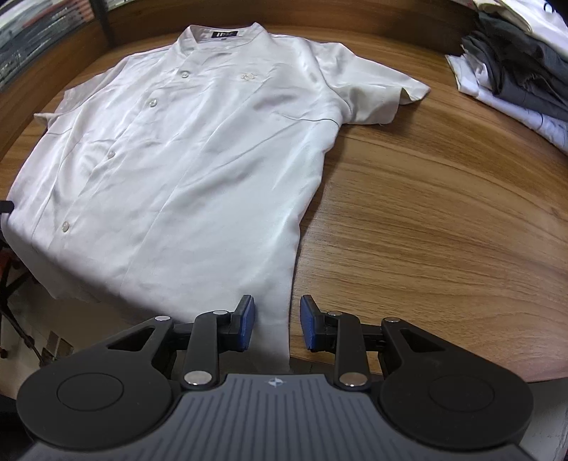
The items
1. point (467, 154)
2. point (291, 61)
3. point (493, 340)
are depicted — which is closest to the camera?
point (493, 340)

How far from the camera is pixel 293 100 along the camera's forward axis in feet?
0.792

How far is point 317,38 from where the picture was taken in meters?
0.335

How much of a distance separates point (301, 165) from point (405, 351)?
0.551 ft

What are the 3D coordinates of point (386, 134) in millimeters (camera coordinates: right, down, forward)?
(97, -103, 225)

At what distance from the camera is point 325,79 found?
256 mm

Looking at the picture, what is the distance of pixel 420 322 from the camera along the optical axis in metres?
0.152

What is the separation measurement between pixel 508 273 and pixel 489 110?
0.248 metres

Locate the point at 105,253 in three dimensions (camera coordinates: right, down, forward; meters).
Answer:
(-0.151, 0.010, 0.184)

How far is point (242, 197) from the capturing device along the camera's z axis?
197mm

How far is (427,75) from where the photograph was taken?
0.280m

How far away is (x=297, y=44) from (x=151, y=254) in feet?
1.130

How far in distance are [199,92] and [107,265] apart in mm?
225

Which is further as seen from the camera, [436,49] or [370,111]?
[436,49]

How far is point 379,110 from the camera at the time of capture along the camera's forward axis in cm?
22.6

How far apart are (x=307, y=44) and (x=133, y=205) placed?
0.325 metres

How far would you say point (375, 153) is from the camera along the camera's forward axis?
21.5cm

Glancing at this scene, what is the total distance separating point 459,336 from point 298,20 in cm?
55.1

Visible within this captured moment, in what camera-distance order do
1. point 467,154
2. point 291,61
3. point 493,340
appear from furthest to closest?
point 291,61 → point 467,154 → point 493,340

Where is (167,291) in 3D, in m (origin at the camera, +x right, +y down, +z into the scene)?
(-0.083, 0.035, 0.169)

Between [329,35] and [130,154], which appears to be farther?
[329,35]

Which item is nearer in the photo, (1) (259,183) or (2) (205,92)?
(1) (259,183)

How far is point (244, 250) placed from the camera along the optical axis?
0.581 feet
